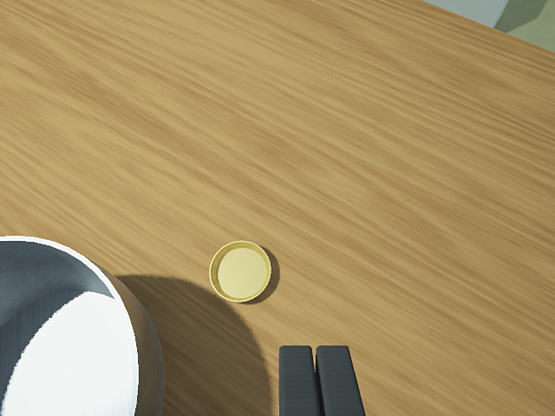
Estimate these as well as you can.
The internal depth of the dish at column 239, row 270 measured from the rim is 0.9 cm.
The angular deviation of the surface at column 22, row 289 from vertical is 19 degrees.
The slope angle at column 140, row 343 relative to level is 90 degrees.
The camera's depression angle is 68 degrees.
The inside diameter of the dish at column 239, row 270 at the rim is 6.3 cm.
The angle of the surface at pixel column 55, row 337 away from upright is 90 degrees.
